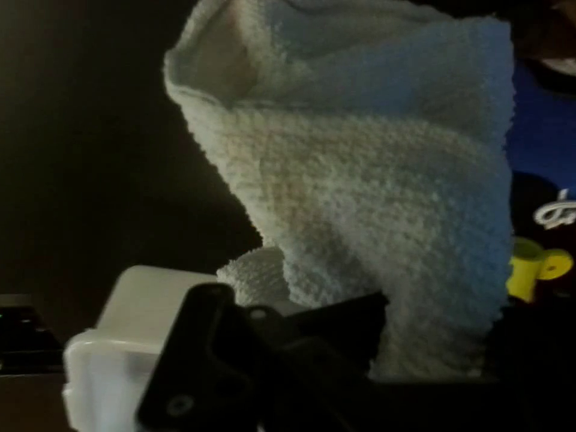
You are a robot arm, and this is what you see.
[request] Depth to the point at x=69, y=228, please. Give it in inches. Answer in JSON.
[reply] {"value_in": 15.0}
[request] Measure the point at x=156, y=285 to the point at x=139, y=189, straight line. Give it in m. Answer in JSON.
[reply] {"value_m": 0.090}
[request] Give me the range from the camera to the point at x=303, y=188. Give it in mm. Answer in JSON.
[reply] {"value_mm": 132}
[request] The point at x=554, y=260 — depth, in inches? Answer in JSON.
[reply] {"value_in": 15.4}
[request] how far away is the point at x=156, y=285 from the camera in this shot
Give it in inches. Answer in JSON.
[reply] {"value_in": 15.2}
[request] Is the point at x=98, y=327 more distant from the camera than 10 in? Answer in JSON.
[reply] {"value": true}
